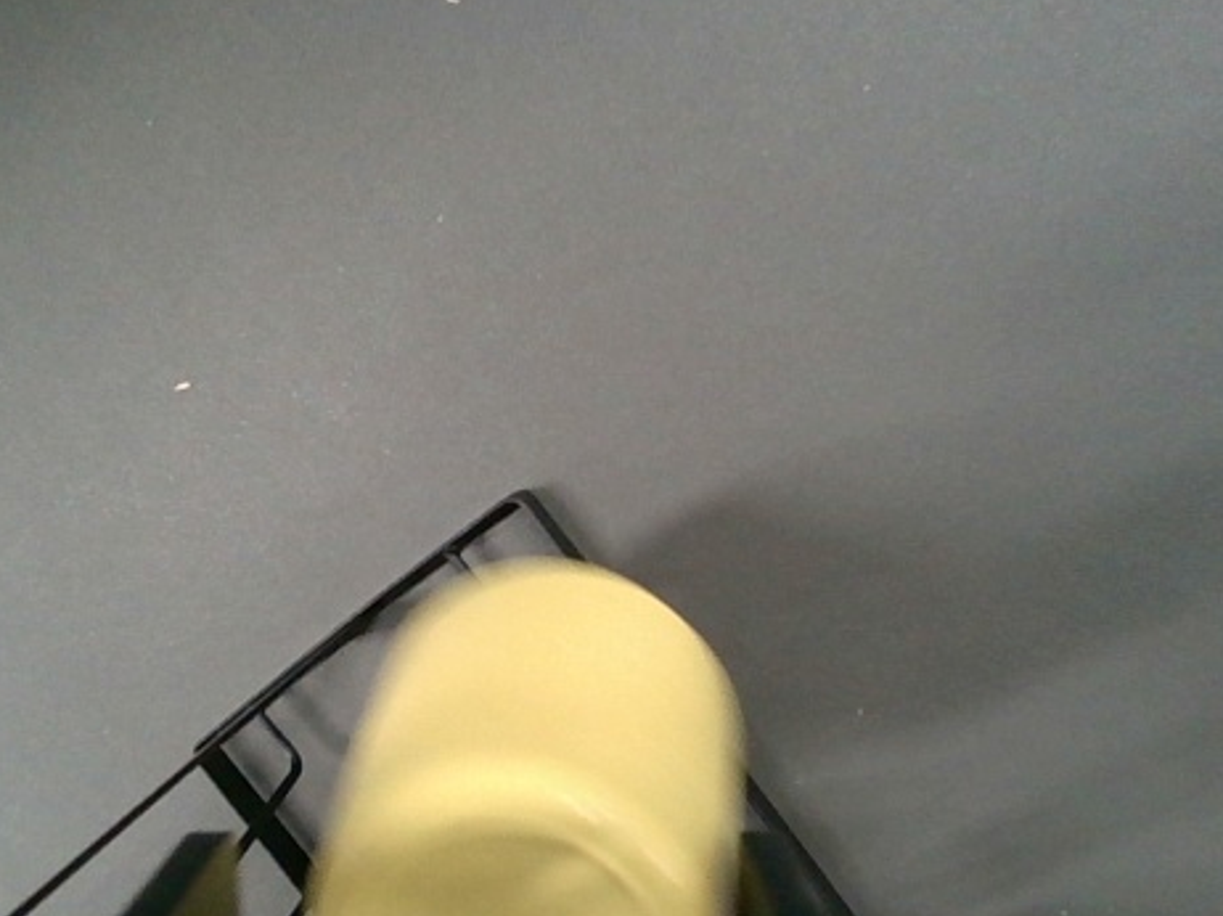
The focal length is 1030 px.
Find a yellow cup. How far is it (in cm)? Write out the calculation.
Position in the image: (528, 869)
Endpoints: (332, 828), (731, 882)
Apparent size = √((731 − 332)² + (882 − 828)²) = 403 px
Real size ≈ 5.8 cm
Distance = focal length × real size / apparent size = 1030 × 5.8 / 403 = 14.8 cm
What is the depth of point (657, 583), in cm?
28.4
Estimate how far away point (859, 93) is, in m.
0.252
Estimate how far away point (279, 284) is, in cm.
28.7
